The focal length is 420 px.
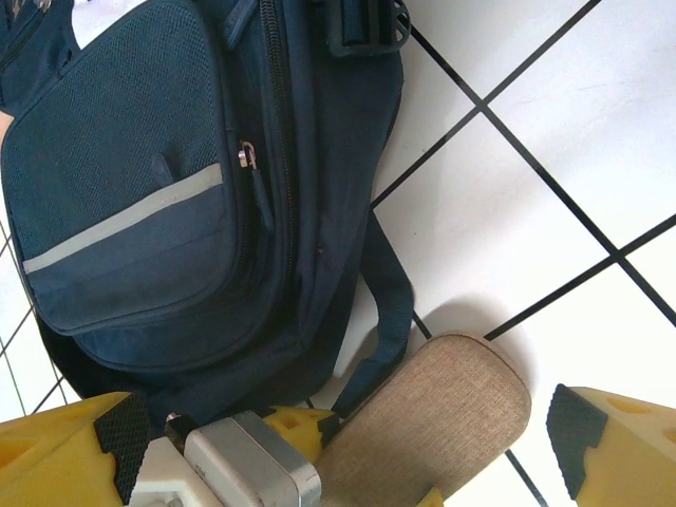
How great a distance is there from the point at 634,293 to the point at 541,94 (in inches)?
4.09

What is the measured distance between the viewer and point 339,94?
0.637 ft

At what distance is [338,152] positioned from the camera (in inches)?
7.59

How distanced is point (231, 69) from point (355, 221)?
0.091 m

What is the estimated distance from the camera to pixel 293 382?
24.9 centimetres

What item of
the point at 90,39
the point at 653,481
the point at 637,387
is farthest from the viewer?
the point at 90,39

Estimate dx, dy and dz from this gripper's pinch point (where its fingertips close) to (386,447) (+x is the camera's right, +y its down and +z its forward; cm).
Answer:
(2.3, 6.3, 12.1)

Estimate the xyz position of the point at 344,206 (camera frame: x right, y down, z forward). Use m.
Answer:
(0.003, -0.024, 0.194)

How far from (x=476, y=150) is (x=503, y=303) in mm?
82

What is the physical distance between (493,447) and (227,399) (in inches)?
5.31

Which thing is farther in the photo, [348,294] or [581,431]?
[348,294]

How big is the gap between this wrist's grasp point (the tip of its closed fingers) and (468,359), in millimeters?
123

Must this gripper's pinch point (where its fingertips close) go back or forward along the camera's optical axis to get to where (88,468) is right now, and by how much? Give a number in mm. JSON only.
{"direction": "back", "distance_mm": 19}

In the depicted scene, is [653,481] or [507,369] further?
[507,369]

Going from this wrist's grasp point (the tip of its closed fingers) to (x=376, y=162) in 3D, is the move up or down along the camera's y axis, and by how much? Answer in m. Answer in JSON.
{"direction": "up", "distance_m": 0.081}

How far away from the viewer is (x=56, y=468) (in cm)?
6.6

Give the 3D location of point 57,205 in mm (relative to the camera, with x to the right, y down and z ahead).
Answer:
(-183, -34, 270)

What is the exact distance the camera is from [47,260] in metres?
0.287

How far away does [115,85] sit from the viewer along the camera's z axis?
0.737ft

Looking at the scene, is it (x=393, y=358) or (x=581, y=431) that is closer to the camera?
(x=581, y=431)

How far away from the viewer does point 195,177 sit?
195mm

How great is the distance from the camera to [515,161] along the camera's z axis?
212 millimetres

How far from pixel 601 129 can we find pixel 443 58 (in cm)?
9.0

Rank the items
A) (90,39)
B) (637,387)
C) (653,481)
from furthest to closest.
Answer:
(90,39) → (637,387) → (653,481)

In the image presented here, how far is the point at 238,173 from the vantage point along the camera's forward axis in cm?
18.6

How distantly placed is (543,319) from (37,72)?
0.345m

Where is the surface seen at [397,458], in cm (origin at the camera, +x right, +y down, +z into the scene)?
(3.0, 10.2, 21.1)
